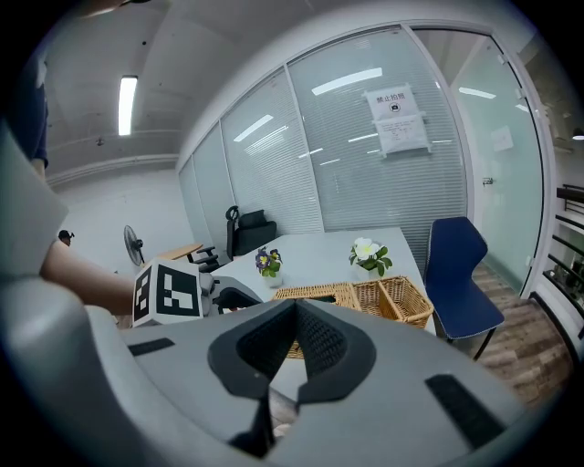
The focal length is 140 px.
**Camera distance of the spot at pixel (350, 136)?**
81.9 cm.

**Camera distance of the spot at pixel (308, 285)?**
47.1 cm.

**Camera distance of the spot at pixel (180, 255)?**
153.2 cm.

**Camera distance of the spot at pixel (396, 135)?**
65.5 cm.

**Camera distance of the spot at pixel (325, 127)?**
88.6 cm.

